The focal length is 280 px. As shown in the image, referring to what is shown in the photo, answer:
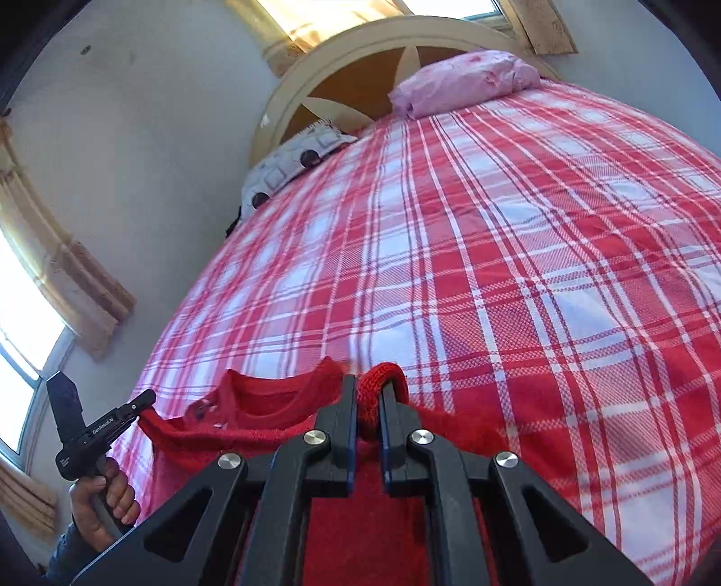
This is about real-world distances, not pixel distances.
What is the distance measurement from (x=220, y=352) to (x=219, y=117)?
1.665 m

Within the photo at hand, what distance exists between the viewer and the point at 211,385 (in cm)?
34.4

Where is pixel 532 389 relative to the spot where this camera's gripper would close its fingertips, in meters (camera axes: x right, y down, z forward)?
(0.107, 0.014, 0.020)

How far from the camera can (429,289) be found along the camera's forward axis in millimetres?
259

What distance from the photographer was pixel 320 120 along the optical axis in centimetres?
120.8

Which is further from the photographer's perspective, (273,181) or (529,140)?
(273,181)

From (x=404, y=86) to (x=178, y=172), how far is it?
1723 mm

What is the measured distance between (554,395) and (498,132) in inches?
21.09

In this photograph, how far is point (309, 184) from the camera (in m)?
0.842

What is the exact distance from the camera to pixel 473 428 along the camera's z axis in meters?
0.144

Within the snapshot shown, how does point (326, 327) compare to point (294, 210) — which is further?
point (294, 210)

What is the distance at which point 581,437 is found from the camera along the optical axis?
11.4 cm

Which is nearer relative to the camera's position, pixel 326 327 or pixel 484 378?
pixel 484 378

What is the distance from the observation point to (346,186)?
2.014ft

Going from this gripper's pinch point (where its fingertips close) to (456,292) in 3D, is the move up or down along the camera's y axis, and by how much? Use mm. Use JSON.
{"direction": "up", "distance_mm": 53}

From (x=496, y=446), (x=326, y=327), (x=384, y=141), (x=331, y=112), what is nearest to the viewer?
(x=496, y=446)

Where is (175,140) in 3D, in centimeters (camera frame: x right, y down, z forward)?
(-132.5, -119.9, 133.6)

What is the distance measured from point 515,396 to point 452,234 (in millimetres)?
203

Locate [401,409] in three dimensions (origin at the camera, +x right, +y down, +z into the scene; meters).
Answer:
(0.014, 0.036, 0.097)

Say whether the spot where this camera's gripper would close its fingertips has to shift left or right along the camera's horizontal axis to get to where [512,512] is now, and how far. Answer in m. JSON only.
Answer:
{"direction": "right", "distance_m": 0.033}

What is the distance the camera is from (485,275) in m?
0.235

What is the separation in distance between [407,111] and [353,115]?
487mm

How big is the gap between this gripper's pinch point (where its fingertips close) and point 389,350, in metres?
0.110

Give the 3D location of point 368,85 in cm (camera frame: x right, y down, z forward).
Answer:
(2.3, -110.6, 103.3)

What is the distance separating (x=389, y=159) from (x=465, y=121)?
0.796 ft

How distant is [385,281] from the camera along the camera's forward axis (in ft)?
0.992

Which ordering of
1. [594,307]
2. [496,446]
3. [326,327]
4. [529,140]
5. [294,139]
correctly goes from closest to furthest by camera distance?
[496,446] < [594,307] < [326,327] < [529,140] < [294,139]
